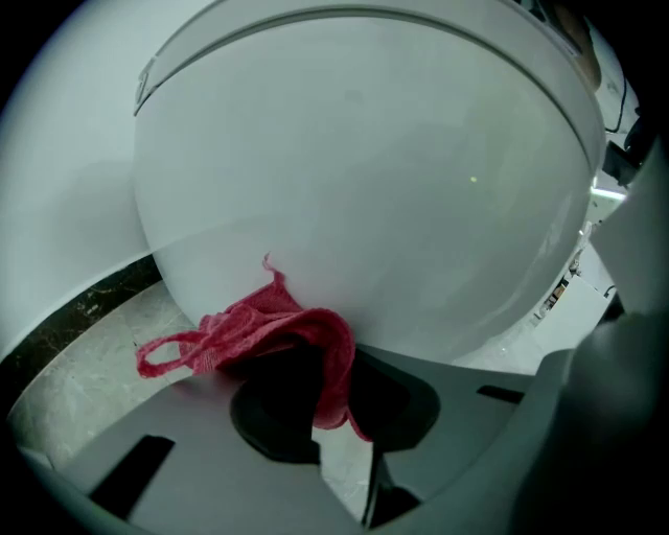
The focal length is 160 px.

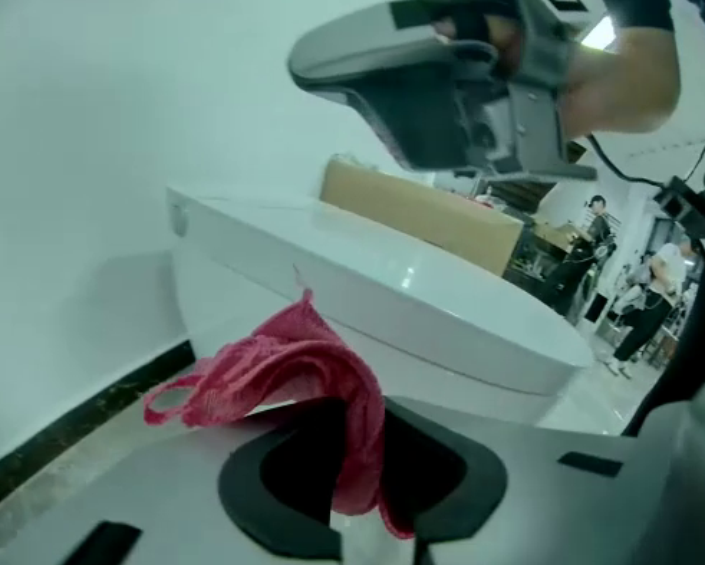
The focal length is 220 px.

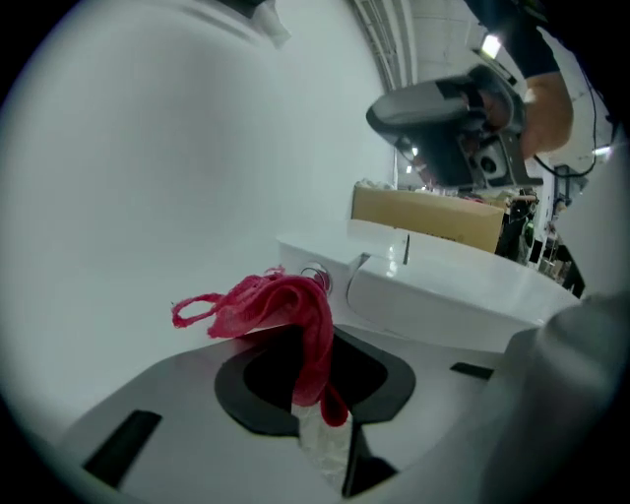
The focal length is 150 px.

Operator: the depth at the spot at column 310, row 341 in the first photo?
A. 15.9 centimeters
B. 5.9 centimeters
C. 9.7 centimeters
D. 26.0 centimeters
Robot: C. 9.7 centimeters
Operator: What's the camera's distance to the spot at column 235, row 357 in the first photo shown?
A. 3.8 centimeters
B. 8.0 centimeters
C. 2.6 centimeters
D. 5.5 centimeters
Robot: B. 8.0 centimeters
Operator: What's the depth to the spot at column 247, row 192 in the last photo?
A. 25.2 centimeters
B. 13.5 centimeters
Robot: A. 25.2 centimeters
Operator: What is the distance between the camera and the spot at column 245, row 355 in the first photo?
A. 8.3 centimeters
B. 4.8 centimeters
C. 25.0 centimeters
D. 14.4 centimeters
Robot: A. 8.3 centimeters
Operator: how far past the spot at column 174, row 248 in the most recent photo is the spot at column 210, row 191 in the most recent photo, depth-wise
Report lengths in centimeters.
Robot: 2.8 centimeters
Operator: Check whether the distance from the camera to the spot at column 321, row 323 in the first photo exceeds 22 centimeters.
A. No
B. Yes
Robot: A. No
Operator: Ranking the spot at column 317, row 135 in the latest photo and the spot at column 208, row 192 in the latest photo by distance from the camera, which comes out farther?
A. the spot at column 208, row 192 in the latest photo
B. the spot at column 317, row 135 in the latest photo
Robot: B. the spot at column 317, row 135 in the latest photo
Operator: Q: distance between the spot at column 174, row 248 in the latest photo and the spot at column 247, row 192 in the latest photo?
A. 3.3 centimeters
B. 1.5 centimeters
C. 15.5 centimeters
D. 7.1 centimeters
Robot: C. 15.5 centimeters
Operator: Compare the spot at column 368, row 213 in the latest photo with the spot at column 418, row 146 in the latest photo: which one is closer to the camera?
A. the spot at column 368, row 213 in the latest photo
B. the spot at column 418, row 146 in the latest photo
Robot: B. the spot at column 418, row 146 in the latest photo
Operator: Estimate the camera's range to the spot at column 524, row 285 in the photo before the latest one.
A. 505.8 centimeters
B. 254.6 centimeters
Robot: B. 254.6 centimeters
